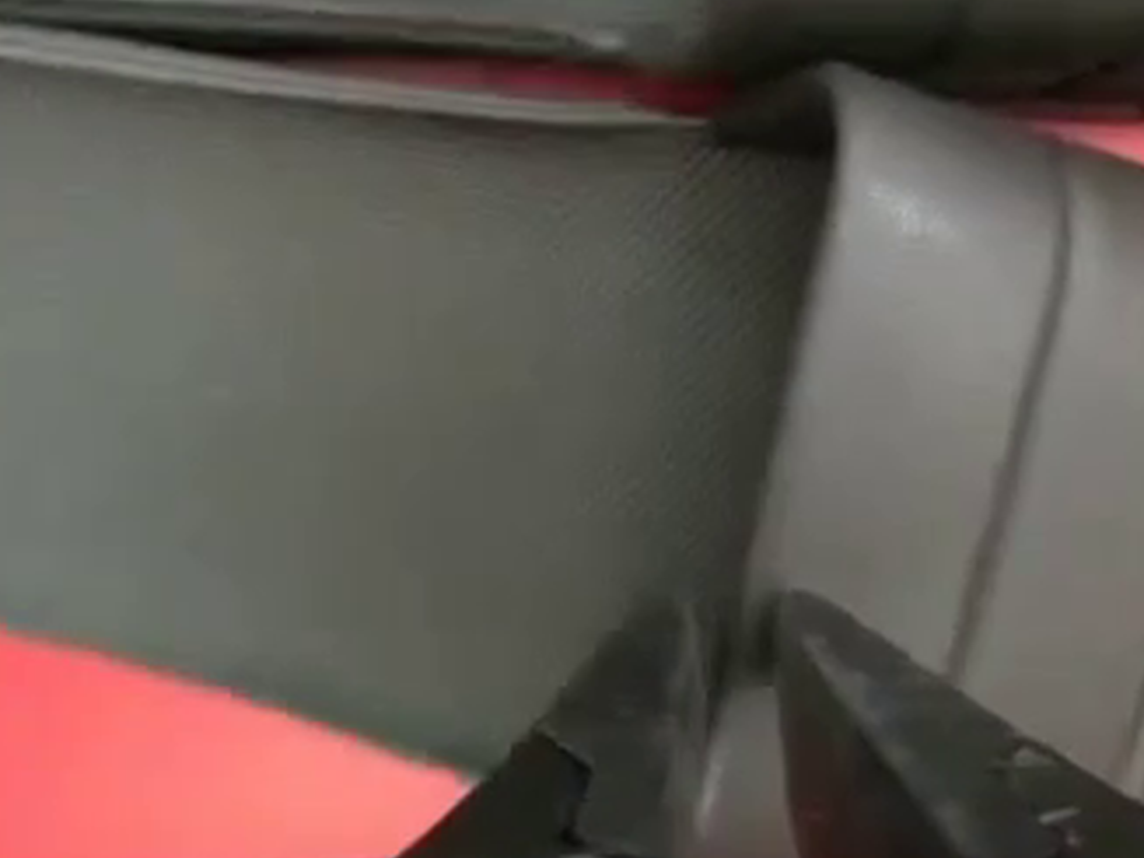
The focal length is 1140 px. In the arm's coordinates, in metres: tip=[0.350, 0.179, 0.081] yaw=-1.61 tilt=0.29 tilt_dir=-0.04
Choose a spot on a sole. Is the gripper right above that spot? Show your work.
Sole: pixel (736, 709)
Where the gripper would land: (706, 547)
Gap right in the image ≈ 0.000 m
Gap up in the image ≈ -0.009 m
Image right, in the arm's axes = (cos(yaw), sin(yaw)) = (cos(-1.61), sin(-1.61)) = (-0.039, -0.999)
Image up, in the arm's axes = (-sin(yaw), cos(yaw)) = (0.999, -0.039)
Move = gap right · image right + gap up · image up = 0.000 · (-0.039, -0.999) + (-0.009) · (0.999, -0.039) = (-0.009, 0.000) m
Goal = tip + move = (0.350, 0.179) + (-0.009, 0.000) = (0.341, 0.179) m
Length of the move = √((-0.009)² + 0.000²) = 0.009 m
Lined up (within 0.02 m)? 0.009 < 0.02, so yes
